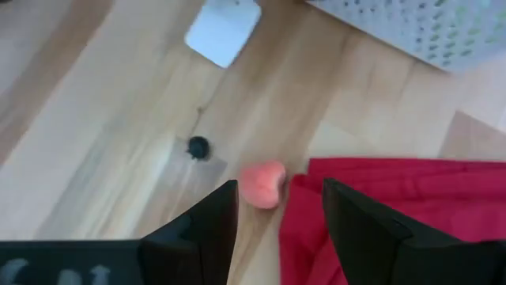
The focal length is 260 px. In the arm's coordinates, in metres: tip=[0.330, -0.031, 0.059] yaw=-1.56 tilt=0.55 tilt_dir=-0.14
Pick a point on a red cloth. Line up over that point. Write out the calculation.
Red cloth: at (448, 193)
Going straight down, the gripper lands at: (265, 191)
Offset right in the picture ~ 0.126 m
Offset up in the picture ~ -0.002 m
Picture right, in the arm's axes = (cos(yaw), sin(yaw)) = (cos(-1.56), sin(-1.56)) = (0.011, -1.000)
Picture up, in the arm's axes = (-sin(yaw), cos(yaw)) = (1.000, 0.011)
Move = offset right * picture right + offset up * picture up = 0.126 * (0.011, -1.000) + (-0.002) * (1.000, 0.011) = (-0.001, -0.126) m
Goal = tip + move = (0.330, -0.031) + (-0.001, -0.126) = (0.329, -0.157) m
Length of the move = sqrt((-0.001)**2 + (-0.126)**2) = 0.126 m
Already lined up (within 0.02 m)? 0.126 >= 0.02, so no
